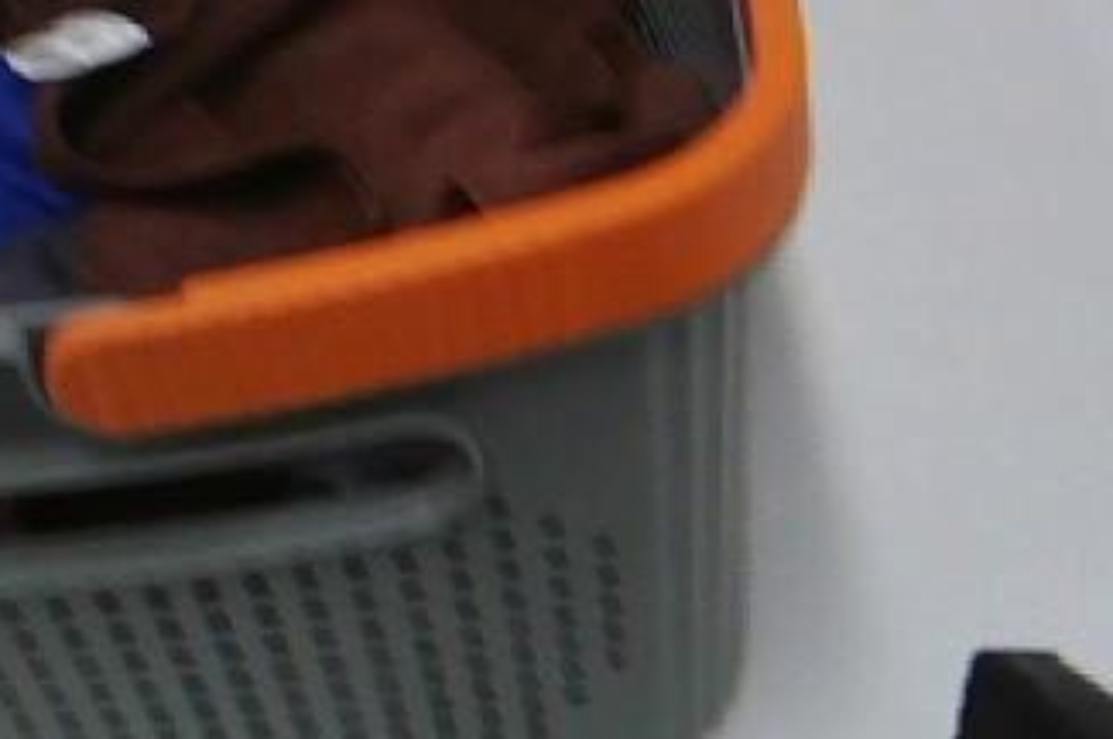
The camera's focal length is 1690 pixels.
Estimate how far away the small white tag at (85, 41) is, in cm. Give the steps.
Physical span ≈ 3.5 cm
Edge pixels: (13, 68), (132, 24)
Span in pixels = √((132 - 13)² + (68 - 24)²) = 127 px
Distance = focal length · physical span / span in pixels = 1690 · 3.5 / 127 = 46.6 cm
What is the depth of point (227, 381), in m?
0.290
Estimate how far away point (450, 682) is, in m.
0.380
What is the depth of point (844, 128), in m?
0.598
